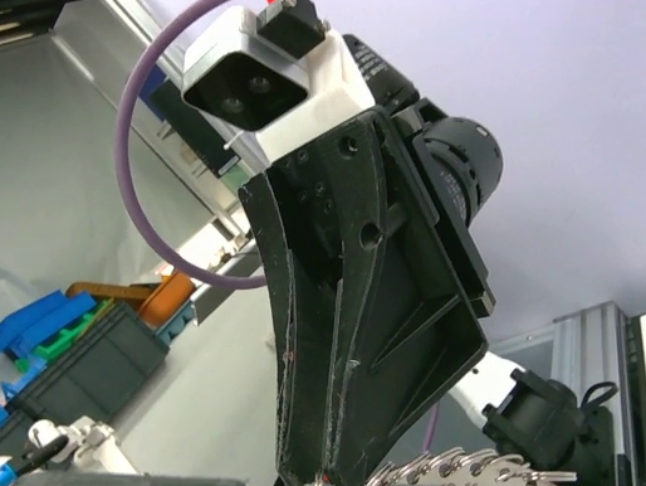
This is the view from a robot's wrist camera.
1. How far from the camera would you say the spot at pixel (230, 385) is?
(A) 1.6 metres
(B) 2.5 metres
B
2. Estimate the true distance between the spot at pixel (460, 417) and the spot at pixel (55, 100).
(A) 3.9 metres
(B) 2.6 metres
B
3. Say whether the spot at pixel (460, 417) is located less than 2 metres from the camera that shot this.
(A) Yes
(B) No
A
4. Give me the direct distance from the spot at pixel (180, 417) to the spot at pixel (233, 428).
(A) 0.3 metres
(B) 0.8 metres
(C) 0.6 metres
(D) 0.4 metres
A
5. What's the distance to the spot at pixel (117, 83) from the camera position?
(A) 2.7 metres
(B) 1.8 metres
A
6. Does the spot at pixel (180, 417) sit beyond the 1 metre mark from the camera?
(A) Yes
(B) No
A
